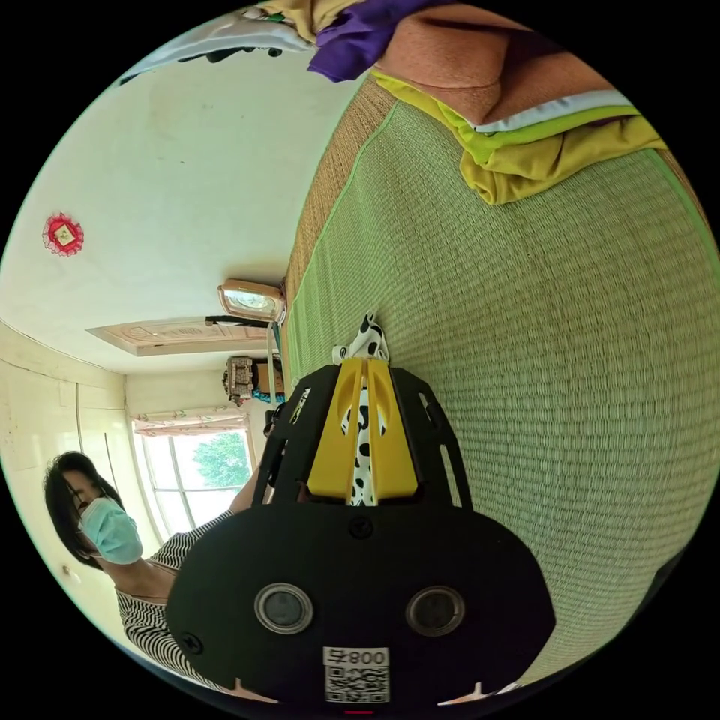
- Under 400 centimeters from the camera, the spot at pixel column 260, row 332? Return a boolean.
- True
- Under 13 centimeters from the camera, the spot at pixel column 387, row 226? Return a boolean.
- False
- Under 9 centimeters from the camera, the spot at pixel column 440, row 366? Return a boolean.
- False
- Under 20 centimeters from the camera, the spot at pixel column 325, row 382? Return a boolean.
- True
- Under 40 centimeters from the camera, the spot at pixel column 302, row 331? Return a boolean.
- False
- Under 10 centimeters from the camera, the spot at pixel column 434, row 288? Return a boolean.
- False
